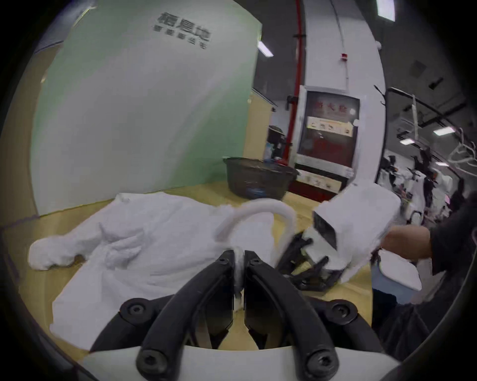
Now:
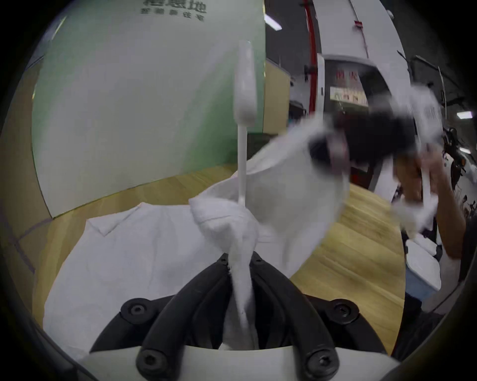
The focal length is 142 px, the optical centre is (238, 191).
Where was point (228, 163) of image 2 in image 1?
[210, 183]
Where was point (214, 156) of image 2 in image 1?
[197, 175]
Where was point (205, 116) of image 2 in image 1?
[193, 138]
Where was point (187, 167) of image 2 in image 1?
[172, 183]
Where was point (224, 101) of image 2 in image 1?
[211, 125]
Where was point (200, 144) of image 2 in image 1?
[186, 163]
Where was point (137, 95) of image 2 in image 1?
[136, 110]
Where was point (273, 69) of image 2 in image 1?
[257, 97]
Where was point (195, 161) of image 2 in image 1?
[180, 178]
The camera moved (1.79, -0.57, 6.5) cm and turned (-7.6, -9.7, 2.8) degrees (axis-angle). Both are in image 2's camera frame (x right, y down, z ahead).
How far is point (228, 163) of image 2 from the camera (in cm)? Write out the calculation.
Match in image 1: (210, 183)
Lens distortion: small
Corrected for the turn = (210, 183) rotated by (7.6, 9.7, -2.8) degrees = (233, 165)
Shift in x = 233 − 228 = 5 px, too small to triangulate
Depth ≈ 69.1 cm
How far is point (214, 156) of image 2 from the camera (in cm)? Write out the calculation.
Match in image 1: (197, 175)
Lens distortion: small
Corrected for the turn = (197, 175) rotated by (7.6, 9.7, -2.8) degrees = (220, 158)
Shift in x = 220 − 214 = 6 px, too small to triangulate
Depth ≈ 63.6 cm
